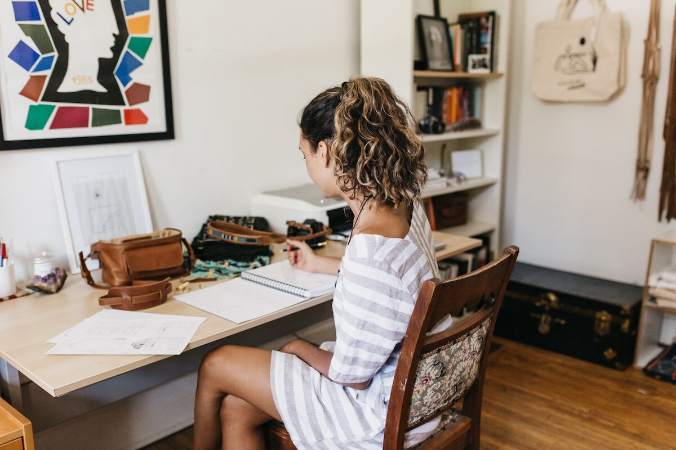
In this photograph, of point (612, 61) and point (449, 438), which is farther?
point (612, 61)

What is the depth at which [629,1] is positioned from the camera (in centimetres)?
298

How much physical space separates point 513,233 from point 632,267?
705mm

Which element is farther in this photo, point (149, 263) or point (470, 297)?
point (149, 263)

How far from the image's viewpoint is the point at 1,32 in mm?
1834

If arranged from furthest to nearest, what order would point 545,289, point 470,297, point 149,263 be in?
point 545,289 > point 149,263 > point 470,297

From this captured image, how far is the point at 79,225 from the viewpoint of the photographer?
2.05 meters

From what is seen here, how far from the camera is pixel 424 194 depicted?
299cm

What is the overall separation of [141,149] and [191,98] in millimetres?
282

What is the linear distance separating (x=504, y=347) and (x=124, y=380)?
6.31 feet

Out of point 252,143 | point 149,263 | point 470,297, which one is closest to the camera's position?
point 470,297

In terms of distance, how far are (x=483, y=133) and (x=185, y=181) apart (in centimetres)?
165

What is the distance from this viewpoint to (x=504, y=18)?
319 centimetres

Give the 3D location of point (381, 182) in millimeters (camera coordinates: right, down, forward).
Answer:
(99, -96, 1391)

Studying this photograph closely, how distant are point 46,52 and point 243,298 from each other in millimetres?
1003

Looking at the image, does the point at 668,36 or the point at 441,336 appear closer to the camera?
the point at 441,336

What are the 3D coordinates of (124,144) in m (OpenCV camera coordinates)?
(-0.75, -0.28, 2.16)

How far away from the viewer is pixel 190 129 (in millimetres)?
2342

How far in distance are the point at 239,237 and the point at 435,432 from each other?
100cm

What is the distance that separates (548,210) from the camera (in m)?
3.50

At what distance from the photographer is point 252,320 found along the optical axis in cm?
162

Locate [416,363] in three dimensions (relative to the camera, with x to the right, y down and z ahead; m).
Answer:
(0.16, 0.28, 1.26)

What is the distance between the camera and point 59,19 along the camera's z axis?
6.36ft
